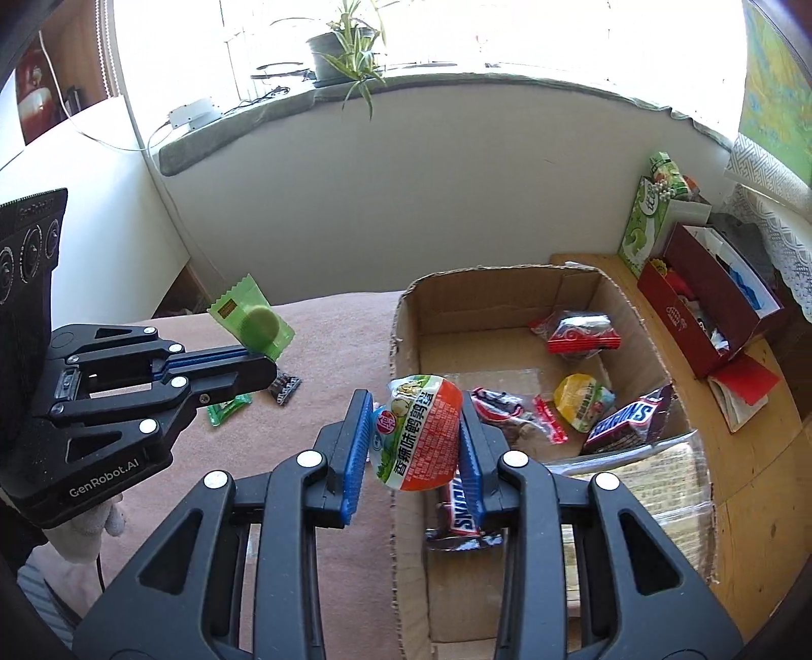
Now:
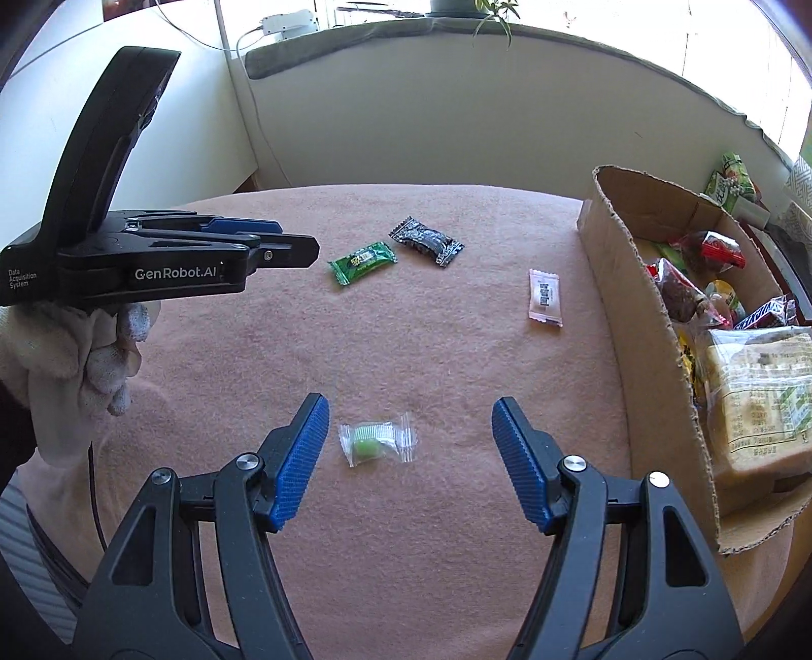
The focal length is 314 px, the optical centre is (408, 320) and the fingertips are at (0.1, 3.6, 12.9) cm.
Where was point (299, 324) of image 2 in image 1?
[191, 458]
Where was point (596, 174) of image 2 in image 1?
[410, 291]
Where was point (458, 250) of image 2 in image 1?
[295, 388]
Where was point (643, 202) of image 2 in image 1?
[487, 296]
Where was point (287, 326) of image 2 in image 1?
[184, 459]
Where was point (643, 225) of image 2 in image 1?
[497, 315]
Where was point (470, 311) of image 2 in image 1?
[296, 449]
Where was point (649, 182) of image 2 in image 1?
[491, 274]
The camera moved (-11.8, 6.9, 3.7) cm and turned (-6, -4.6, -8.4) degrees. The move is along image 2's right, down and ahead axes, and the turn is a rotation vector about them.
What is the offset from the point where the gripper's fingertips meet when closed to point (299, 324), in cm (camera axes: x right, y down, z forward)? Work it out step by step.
Same point in image 1: (191, 458)
Lens distortion: too large to triangulate
Depth ~ 19.7 cm
Right of the camera ~ -7.1 cm
Down from the camera ~ 0.2 cm
Offset = (right, down, depth) - fingertips = (-7.1, 0.2, 19.7) - (0.1, 3.6, 12.9) = (-7.2, -3.4, 6.8) cm
Between the fingers? no
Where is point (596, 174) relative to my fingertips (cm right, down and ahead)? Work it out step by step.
Same point in image 1: (410, 291)
Lens distortion: too large to triangulate
Depth ~ 17.9 cm
Right of the camera ~ 13.6 cm
Down from the camera ~ -10.6 cm
Offset = (right, down, depth) - fingertips = (13.6, -10.6, 17.9) - (0.1, 3.6, 12.9) = (13.5, -14.2, 5.0) cm
Between the fingers? no
